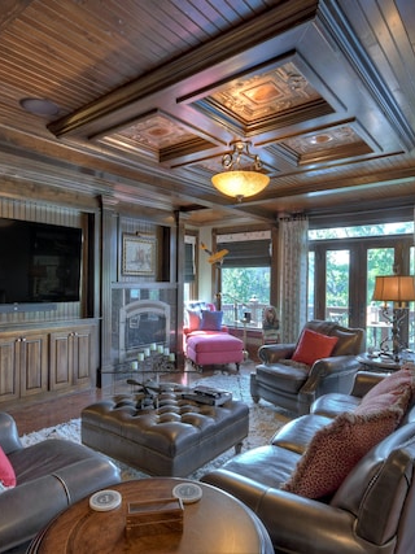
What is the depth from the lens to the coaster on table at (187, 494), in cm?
141.4
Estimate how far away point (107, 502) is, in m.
1.346
